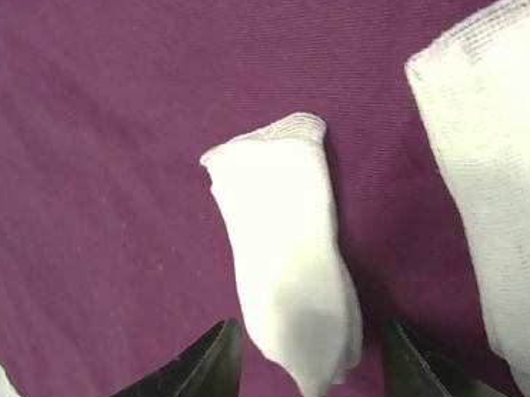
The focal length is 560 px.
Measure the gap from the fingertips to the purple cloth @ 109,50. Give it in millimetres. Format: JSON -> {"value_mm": 127}
